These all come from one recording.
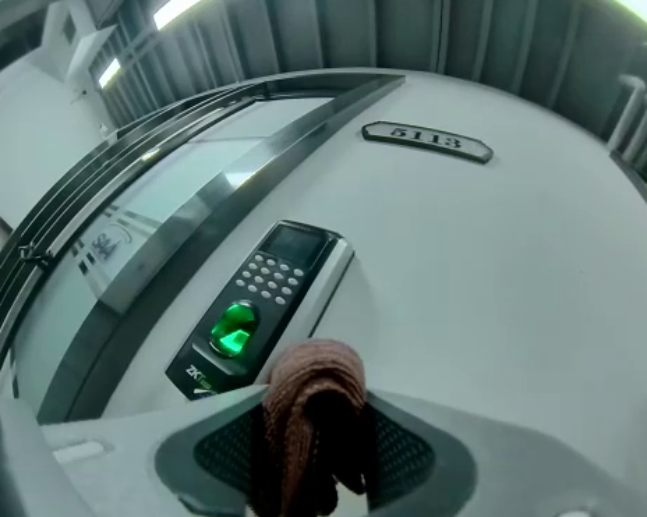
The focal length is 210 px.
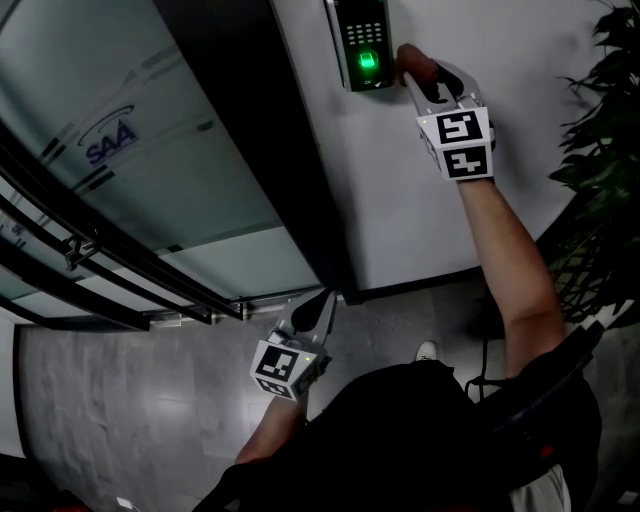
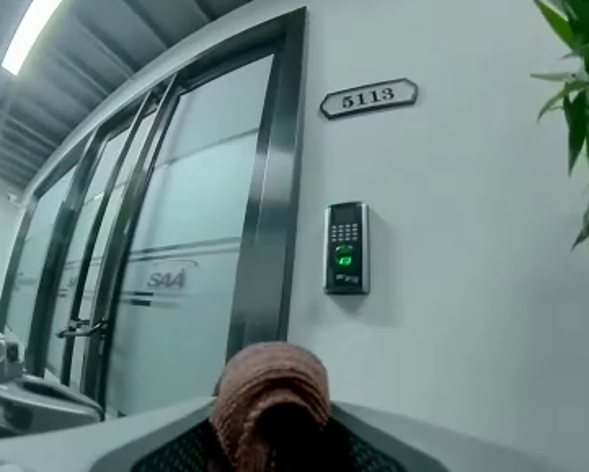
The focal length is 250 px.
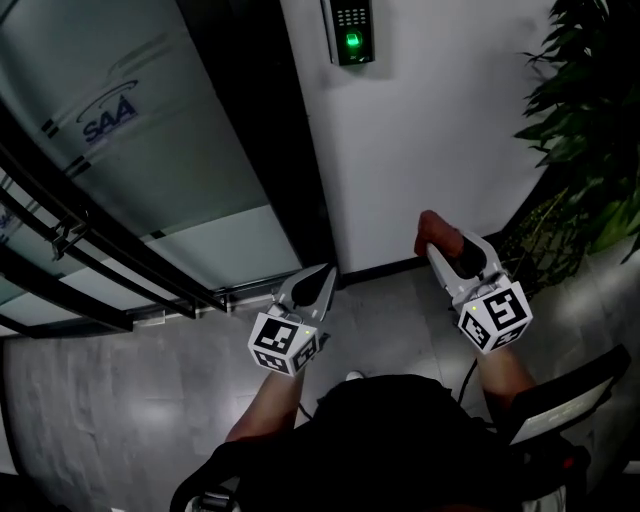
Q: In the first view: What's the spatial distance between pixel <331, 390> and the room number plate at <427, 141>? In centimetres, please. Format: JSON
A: {"value_cm": 45.5}
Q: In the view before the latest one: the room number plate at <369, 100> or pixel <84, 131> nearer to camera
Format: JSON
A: {"value": "room number plate at <369, 100>"}
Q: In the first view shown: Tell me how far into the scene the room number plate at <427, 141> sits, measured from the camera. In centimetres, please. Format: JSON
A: {"value_cm": 36.9}
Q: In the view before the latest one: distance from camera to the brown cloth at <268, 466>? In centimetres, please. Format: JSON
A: {"value_cm": 6.5}
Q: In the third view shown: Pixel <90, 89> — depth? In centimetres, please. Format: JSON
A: {"value_cm": 207.5}
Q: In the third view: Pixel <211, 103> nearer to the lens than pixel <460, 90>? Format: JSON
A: {"value": false}
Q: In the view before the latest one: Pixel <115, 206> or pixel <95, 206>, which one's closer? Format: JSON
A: {"value": "pixel <115, 206>"}
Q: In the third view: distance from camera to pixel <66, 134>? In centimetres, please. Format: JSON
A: {"value_cm": 256.6}
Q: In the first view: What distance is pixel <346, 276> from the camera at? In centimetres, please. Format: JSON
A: {"value_cm": 20.0}
